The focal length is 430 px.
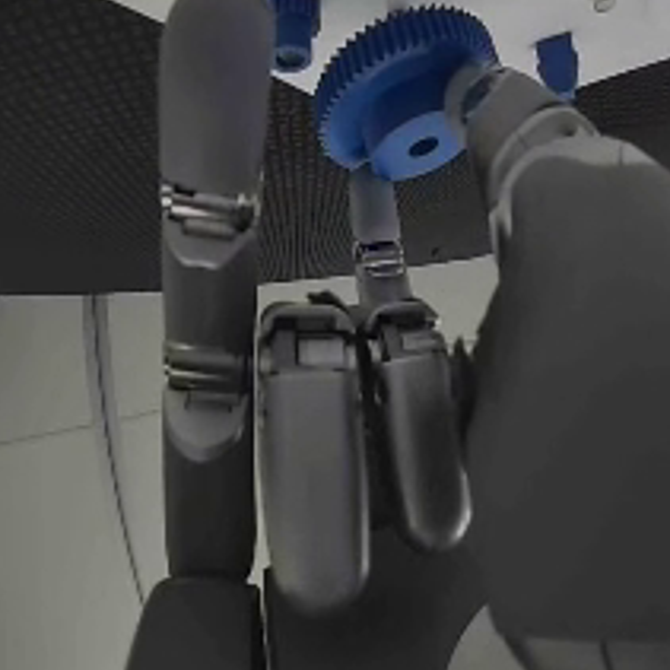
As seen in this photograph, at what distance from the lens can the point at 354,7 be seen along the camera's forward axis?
14.8cm

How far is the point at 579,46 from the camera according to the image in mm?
170

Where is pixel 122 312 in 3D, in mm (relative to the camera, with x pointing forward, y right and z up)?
(1233, -628, 35)

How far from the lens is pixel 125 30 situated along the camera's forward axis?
0.521 feet

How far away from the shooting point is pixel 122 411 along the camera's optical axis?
123.9 centimetres

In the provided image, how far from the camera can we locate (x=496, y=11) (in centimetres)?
14.9

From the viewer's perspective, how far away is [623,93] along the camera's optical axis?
0.229 m

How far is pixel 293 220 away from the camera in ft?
1.530

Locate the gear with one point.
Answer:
(404,93)

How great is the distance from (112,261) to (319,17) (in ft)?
1.477

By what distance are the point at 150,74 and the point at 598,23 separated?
21.7 cm

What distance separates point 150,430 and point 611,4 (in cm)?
134.2

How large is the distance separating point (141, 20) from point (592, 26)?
20.2cm

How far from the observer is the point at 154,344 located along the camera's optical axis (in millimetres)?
1223

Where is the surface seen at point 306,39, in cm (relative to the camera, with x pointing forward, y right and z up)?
(13.5, -1.4, 7.9)
